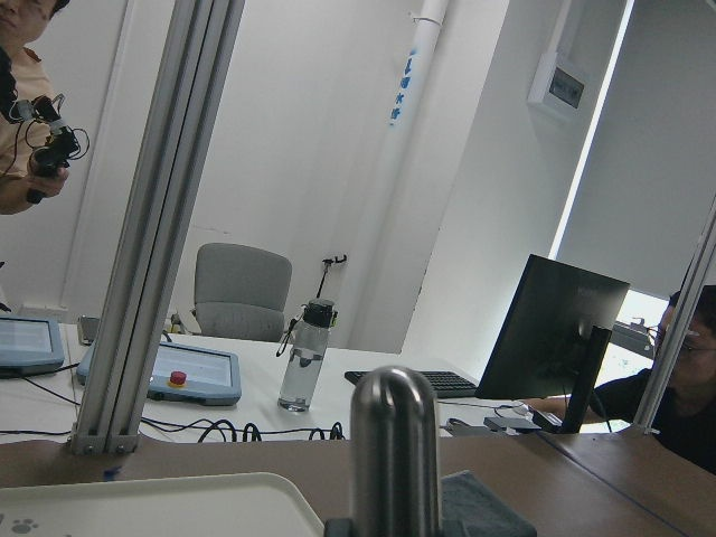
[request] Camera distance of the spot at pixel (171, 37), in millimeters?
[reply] 525
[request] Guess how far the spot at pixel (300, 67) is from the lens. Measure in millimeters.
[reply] 2579
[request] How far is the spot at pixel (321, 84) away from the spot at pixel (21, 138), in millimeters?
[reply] 1609
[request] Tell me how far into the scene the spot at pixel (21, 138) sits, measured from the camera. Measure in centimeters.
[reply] 132.7
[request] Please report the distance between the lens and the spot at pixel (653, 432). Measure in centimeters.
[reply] 126.8
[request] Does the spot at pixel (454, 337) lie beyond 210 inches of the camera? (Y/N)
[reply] N
